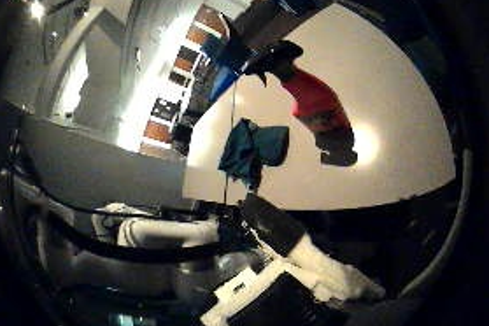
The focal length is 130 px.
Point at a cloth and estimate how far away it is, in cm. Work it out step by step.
Position in the image: (253, 146)
Opposite edges: (244, 182), (263, 128)
Size in pixels = √((263 − 244)² + (182 − 128)²) = 57 px
Actual size ≈ 22.2 cm
Depth = focal length × actual size ÷ size in pixels = 130 × 22.2 ÷ 57 = 50.6 cm
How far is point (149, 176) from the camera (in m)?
2.081
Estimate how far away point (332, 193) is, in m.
0.261
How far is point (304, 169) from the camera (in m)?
0.346
